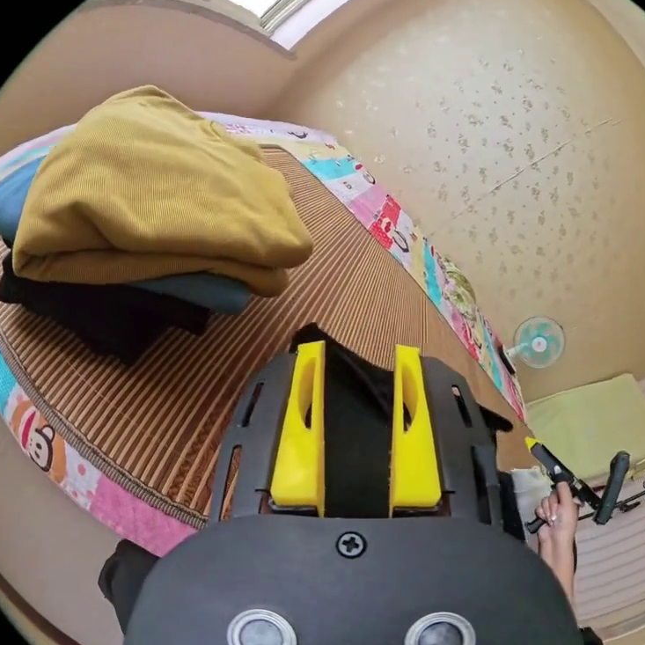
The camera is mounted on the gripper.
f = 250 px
From where the picture was taken, the spot at x=387, y=213 is about 114.1 cm away.
When the spot at x=489, y=158 and the spot at x=543, y=280 are compared by camera distance, the farther is the spot at x=543, y=280.
Between the spot at x=318, y=147 and the spot at x=411, y=208, the more distant from the lens is the spot at x=411, y=208.
The spot at x=560, y=205 has a depth from the camera of 102.7 cm.
Measured from the camera, the spot at x=530, y=222 is 117.7 cm away.
The Euclidean distance from the spot at x=411, y=208 to the spot at x=489, y=158 measures 60.2 cm.
